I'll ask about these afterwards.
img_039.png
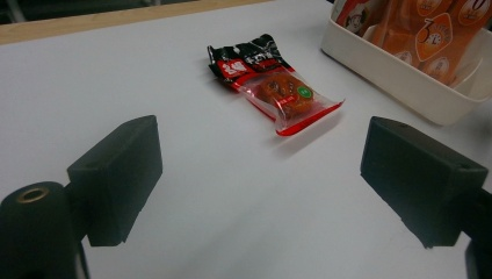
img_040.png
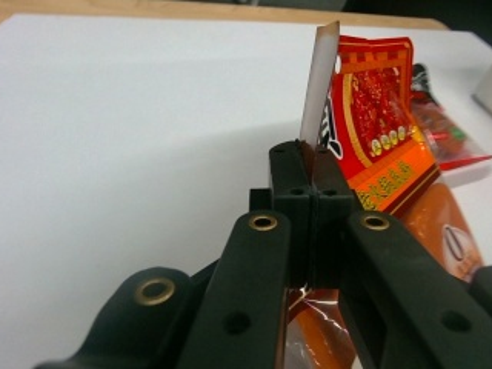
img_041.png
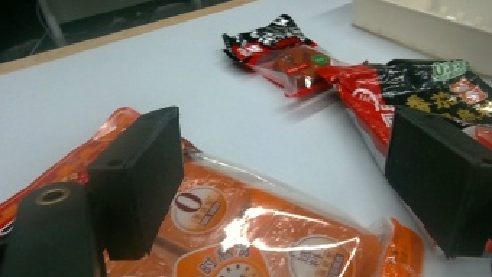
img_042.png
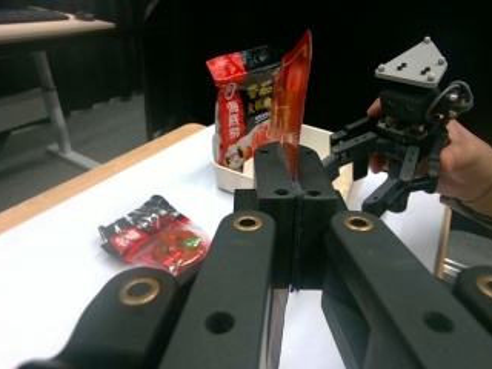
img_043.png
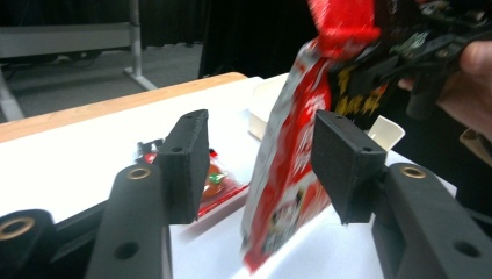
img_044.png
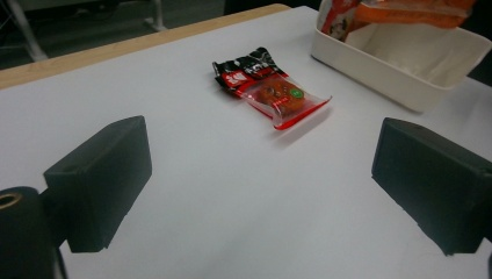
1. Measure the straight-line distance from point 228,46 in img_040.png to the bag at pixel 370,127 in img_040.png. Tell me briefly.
About 23.0 centimeters apart.
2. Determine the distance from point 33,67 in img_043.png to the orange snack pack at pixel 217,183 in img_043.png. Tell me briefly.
Close to 205.7 centimeters.
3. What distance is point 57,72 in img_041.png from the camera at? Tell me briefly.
Approximately 37.1 centimeters.
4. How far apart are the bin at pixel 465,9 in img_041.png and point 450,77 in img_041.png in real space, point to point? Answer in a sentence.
I get 21.0 centimeters.
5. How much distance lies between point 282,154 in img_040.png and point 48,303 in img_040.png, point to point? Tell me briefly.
Best guess: 13.2 centimeters.
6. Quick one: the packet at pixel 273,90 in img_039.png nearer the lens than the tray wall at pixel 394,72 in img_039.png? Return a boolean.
true
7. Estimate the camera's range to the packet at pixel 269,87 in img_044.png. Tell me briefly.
About 33.7 centimeters.
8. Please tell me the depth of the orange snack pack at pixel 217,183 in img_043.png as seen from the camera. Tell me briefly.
Close to 33.3 centimeters.
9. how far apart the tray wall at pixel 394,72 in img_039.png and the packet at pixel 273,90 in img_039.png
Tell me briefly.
Around 18.0 centimeters.
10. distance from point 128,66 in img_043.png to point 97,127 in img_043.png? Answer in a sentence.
That's roughly 184.8 centimeters.
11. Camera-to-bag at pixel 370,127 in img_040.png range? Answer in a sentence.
Its depth is about 16.4 centimeters.
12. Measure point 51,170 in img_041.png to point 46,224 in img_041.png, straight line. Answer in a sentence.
It's about 21.0 centimeters.
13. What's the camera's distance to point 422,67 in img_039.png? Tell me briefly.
35.1 centimeters.
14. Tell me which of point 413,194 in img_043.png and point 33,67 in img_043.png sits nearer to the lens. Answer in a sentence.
The closer one is point 413,194 in img_043.png.
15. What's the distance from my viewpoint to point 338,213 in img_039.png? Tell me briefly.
Roughly 21.5 centimeters.
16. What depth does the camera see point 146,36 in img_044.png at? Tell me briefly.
Depth: 45.8 centimeters.
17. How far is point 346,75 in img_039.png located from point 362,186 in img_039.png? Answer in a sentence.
It's about 19.5 centimeters.
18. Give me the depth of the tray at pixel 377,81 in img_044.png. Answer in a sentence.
I'd estimate 39.1 centimeters.
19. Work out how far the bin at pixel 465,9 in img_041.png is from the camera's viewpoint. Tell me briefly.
About 42.3 centimeters from the camera.
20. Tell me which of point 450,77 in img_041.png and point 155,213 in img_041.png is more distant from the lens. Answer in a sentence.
Point 450,77 in img_041.png, it's more distant.
